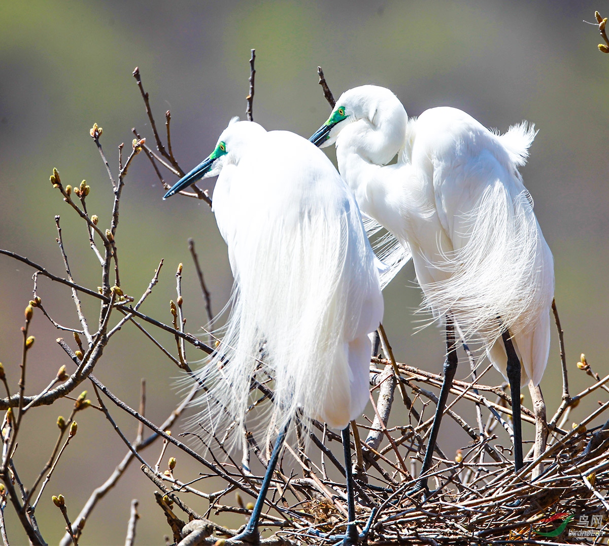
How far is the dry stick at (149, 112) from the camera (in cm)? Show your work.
Edges: (138, 68), (172, 165)
Physical size: about 17.2 cm
Size in the image = sqrt((172 - 138)^2 + (165 - 68)^2) = 103 px
Focal length: about 11860 px
Distance = focal length * physical size / size in the image = 11860 * 17.2 / 103 = 1980.5 cm
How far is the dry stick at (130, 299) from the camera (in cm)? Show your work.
Edges: (163, 259), (110, 331)
Physical size: about 14.8 cm
Size in the image = sqrt((163 - 110)^2 + (331 - 259)^2) = 89 px
Distance = focal length * physical size / size in the image = 11860 * 14.8 / 89 = 1972.2 cm
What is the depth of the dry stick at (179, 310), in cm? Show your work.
Edges: (178, 265), (182, 368)
Physical size: about 17.2 cm
Size in the image = sqrt((182 - 178)^2 + (368 - 265)^2) = 103 px
Distance = focal length * physical size / size in the image = 11860 * 17.2 / 103 = 1980.5 cm
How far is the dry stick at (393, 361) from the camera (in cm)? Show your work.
Edges: (379, 326), (410, 410)
Physical size: about 15.0 cm
Size in the image = sqrt((410 - 379)^2 + (410 - 326)^2) = 90 px
Distance = focal length * physical size / size in the image = 11860 * 15.0 / 90 = 1976.7 cm
